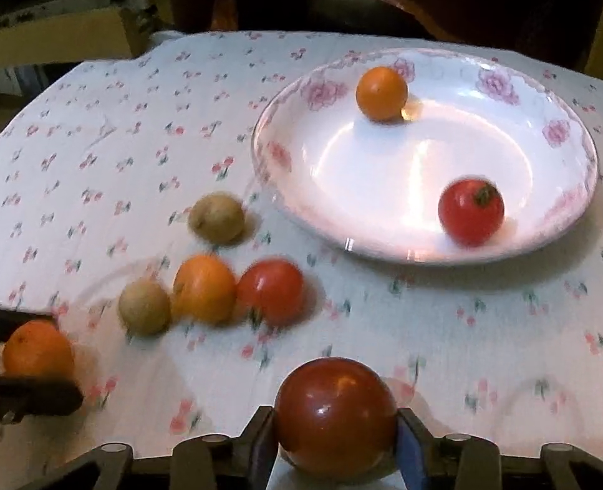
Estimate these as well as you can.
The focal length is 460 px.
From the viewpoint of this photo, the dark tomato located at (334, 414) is 4.6 inches away.
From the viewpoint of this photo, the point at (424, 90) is 11.3 inches away.
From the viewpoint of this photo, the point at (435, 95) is 11.3 inches away.
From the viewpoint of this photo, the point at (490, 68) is 10.6 inches away.
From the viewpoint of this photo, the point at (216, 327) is 8.1 inches away.
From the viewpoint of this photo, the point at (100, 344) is 8.2 inches away.
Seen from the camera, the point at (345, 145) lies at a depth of 10.6 inches.
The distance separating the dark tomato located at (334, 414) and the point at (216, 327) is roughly 4.0 inches.
